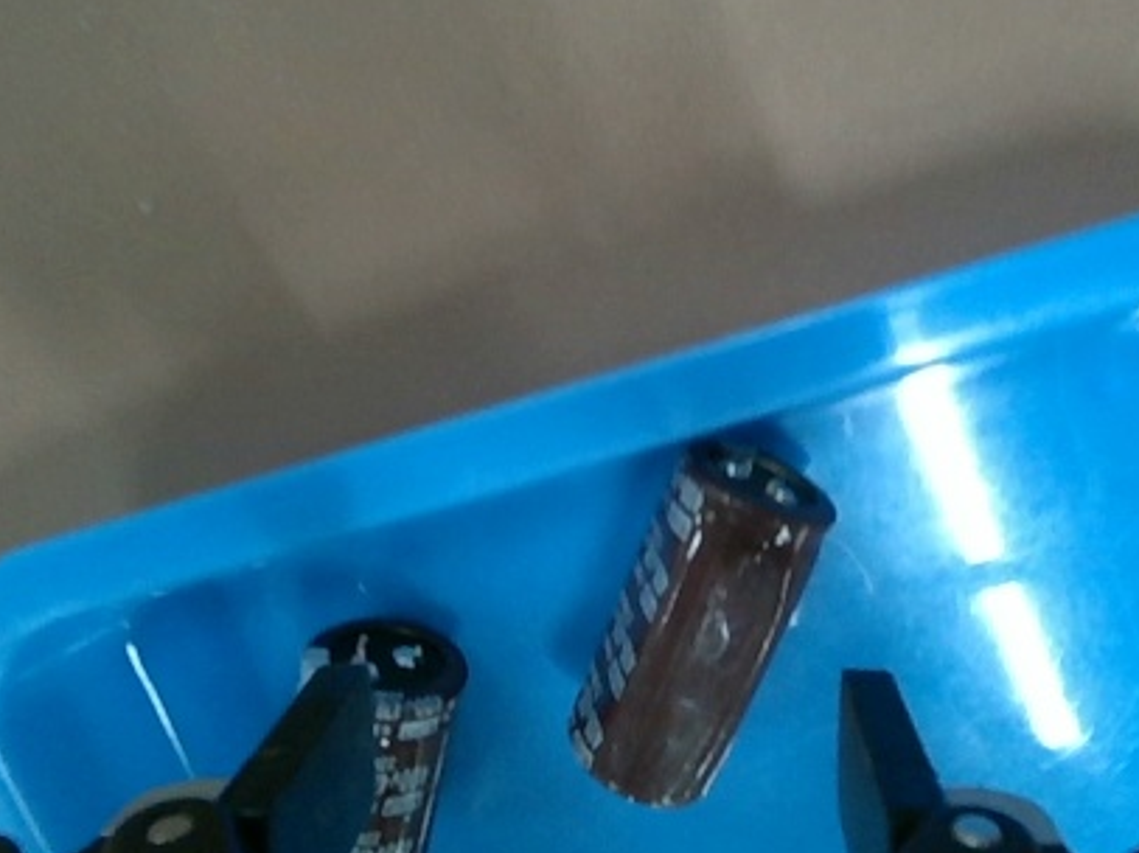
Sliding the tray at 1115,455 straight sideways out of the frame, which way is the longer trip, left or right?
left
If this photo were mirrored left to right, would the part of the tray at 1115,455 end up on the right half?
no
